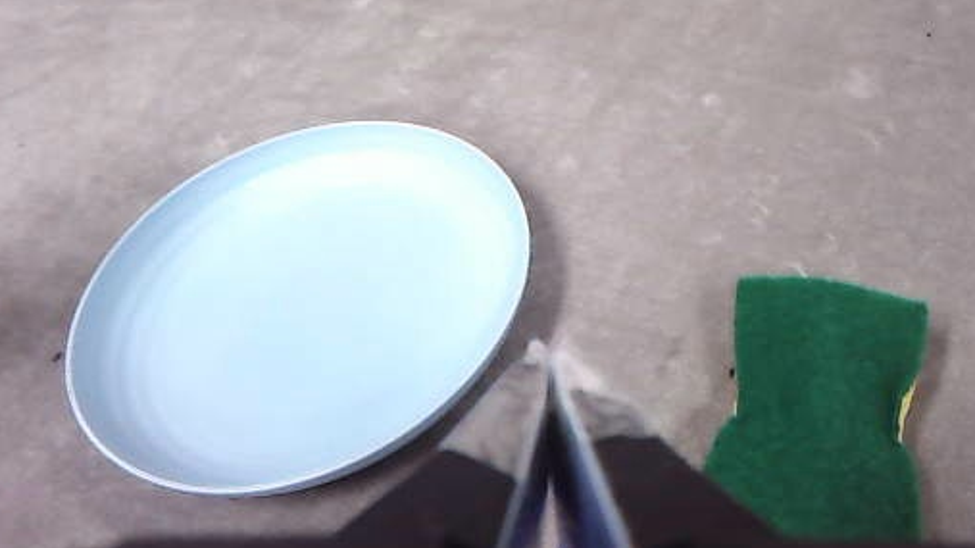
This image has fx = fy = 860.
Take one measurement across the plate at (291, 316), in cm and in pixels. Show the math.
True size ~ 19.8 cm
Opposite edges: (84, 432), (514, 186)
Size in the image = sqrt((514 - 84)**2 + (432 - 186)**2) = 495 px
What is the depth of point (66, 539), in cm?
33.3
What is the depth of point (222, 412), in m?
0.357
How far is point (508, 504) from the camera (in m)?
0.087
